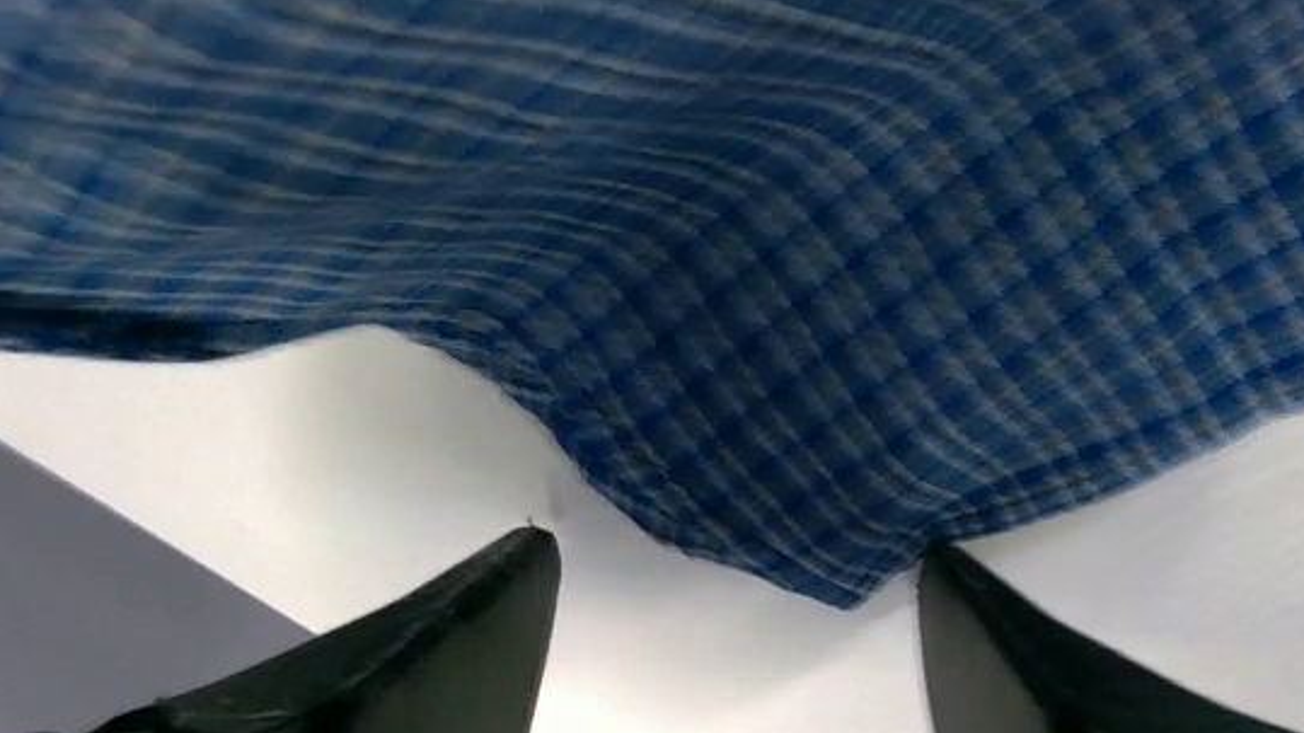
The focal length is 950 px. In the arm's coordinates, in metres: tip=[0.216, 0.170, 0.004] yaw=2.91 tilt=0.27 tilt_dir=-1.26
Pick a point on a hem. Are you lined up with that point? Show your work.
Hem: at (840, 584)
Where the gripper would land: (733, 560)
Error right in the image: about 0.017 m
Error up in the image: about 0.001 m
Image right, in the arm's axes = (cos(yaw), sin(yaw)) = (cos(2.91), sin(2.91)) = (-0.973, 0.230)
Image up, in the arm's axes = (-sin(yaw), cos(yaw)) = (-0.230, -0.973)
Move = error right * image right + error up * image up = 0.017 * (-0.973, 0.230) + 0.001 * (-0.230, -0.973) = (-0.017, 0.003) m
Target = tip + move = (0.216, 0.170) + (-0.017, 0.003) = (0.199, 0.173) m
Distance to move = sqrt((-0.017)^2 + 0.003^2) = 0.017 m
Lined up (within 0.02 m)? 0.017 < 0.02, so yes
